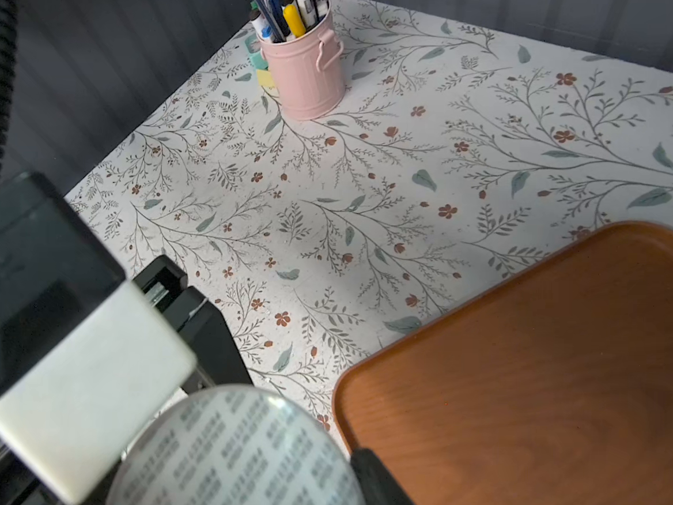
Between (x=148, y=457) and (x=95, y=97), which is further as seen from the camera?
(x=95, y=97)

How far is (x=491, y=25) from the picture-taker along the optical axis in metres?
0.57

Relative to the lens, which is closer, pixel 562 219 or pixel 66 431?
pixel 66 431

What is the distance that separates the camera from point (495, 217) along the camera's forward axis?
16.90 inches

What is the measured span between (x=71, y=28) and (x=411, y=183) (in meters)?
0.56

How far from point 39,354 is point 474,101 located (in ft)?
1.71

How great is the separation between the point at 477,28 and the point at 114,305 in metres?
0.61

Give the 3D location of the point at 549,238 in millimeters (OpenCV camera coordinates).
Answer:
(185, -12, 410)

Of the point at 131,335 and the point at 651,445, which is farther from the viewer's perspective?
the point at 651,445

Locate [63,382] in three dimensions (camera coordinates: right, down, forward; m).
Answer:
(-0.044, 0.020, 0.054)

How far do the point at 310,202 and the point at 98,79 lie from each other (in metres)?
0.45

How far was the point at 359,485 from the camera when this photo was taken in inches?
3.01

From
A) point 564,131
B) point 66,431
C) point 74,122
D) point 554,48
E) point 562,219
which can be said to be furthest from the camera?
point 74,122

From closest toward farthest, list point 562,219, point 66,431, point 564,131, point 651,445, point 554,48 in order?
point 66,431
point 651,445
point 562,219
point 564,131
point 554,48

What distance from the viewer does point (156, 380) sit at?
0.06 m

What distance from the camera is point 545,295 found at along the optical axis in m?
0.38

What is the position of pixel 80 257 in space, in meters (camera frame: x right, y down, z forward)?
(-0.044, 0.001, 0.059)

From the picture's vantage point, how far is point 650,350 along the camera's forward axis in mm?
352

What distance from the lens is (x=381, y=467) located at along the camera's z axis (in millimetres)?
84

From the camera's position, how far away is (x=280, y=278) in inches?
17.28

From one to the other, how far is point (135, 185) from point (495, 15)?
0.54 metres

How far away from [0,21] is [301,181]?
42.7cm

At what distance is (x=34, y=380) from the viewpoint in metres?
0.05
